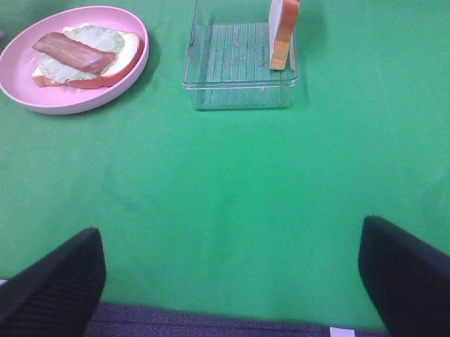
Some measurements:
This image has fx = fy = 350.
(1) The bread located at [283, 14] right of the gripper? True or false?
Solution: True.
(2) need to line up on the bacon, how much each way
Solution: Left by 191mm, up by 33mm.
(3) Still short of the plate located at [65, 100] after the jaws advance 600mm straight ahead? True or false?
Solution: False.
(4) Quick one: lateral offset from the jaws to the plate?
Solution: Left by 199mm.
